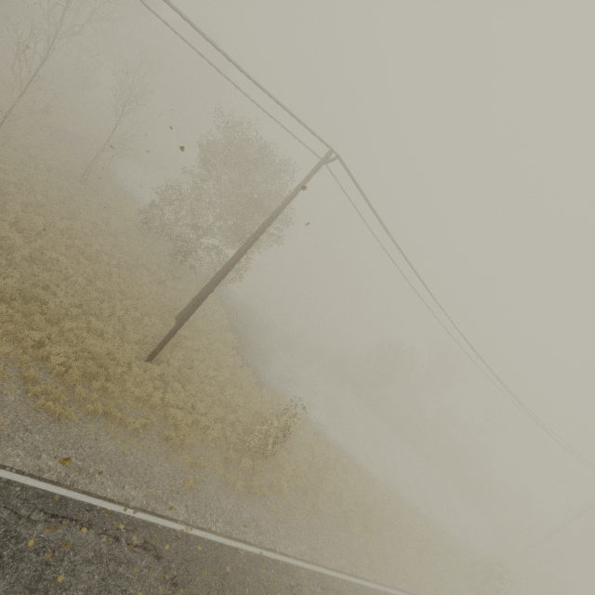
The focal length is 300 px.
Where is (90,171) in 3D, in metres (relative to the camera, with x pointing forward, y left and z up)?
(22.83, 15.87, 9.67)

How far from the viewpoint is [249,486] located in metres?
12.8

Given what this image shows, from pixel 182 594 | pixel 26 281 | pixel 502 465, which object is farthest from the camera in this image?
pixel 502 465

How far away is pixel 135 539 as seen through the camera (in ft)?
27.8

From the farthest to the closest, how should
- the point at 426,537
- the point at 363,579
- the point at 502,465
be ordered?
the point at 502,465 → the point at 426,537 → the point at 363,579

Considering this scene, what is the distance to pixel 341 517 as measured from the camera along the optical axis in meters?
15.0

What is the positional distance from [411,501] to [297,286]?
108 ft

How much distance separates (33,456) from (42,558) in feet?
8.47

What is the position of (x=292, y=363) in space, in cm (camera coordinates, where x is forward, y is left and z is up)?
(2581, 44, -569)

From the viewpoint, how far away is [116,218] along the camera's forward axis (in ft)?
68.7

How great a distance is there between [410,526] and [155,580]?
17838mm

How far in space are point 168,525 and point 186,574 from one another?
139 cm

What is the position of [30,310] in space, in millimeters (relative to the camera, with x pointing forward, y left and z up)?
(11344, 10192, -514)

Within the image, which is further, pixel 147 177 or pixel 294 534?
pixel 147 177

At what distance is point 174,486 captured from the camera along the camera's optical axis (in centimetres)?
1058

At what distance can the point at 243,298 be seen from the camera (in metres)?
28.2

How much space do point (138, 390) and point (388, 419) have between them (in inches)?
1109

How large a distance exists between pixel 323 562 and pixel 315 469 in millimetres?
4360

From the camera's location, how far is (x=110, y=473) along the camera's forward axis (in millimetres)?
9422

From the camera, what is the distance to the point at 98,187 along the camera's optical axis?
2047cm

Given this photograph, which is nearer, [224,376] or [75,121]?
[224,376]

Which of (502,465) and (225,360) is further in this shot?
(502,465)
